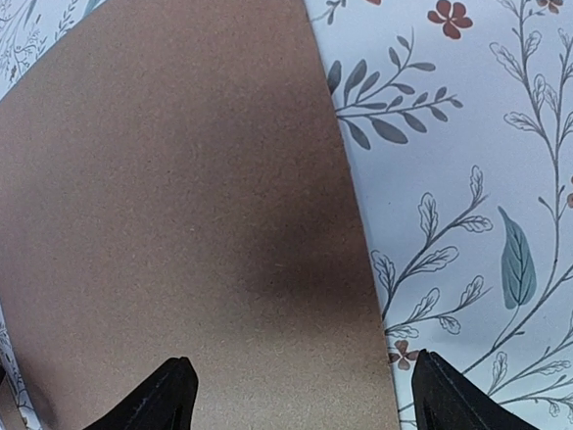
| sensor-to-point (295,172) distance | 0.118 m. |
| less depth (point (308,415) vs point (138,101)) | Point (308,415). |
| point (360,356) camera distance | 0.112 m. |
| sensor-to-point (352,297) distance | 0.113 m. |
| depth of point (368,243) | 0.111 m. |
